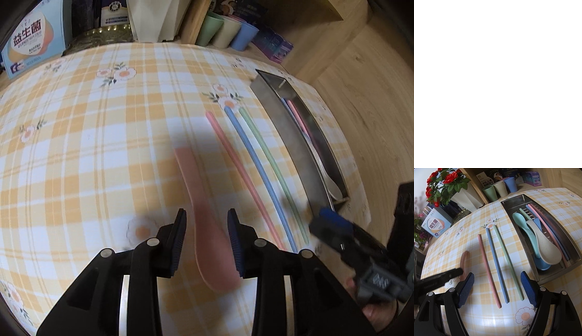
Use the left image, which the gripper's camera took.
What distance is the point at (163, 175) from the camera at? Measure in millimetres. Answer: 153
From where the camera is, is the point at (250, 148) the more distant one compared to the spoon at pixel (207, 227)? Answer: Yes.
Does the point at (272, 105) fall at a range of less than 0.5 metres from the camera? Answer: Yes.
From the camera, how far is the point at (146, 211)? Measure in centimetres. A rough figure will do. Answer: 13
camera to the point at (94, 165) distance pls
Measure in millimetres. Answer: 132
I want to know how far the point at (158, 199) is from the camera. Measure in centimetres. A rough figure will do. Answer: 14
